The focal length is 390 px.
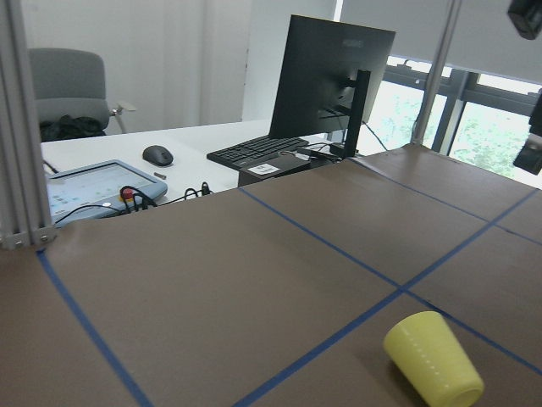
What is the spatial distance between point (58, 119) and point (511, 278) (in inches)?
81.20

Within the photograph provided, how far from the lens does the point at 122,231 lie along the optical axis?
0.631 metres

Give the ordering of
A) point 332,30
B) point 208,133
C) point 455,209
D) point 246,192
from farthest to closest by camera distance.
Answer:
point 208,133
point 332,30
point 455,209
point 246,192

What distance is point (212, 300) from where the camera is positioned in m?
0.517

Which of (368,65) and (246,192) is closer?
(246,192)

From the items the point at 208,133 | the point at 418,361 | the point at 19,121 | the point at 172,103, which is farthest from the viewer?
the point at 172,103

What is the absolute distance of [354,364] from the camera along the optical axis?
1.495 feet

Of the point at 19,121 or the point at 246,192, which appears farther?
the point at 246,192

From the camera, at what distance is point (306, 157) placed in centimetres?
125.8

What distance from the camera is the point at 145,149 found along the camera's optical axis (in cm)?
116.8

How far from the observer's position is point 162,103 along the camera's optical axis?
2.686 m

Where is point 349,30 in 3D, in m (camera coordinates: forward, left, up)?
(1.069, -0.213, 0.476)

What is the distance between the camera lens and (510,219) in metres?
0.895

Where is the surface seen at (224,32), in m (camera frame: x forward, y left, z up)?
(2.258, 0.265, 0.990)

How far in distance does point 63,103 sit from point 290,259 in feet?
6.021

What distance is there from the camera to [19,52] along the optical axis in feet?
1.503

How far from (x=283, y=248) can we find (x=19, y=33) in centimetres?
45.9

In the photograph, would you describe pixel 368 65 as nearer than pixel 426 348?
No

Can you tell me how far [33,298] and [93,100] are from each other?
1.864 meters

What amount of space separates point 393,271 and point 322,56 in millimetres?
643

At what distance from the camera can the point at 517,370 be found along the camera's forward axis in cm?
48.1

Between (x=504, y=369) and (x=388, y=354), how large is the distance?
146 mm

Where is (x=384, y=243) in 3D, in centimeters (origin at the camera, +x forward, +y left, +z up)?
(71.6, -20.6, -7.0)
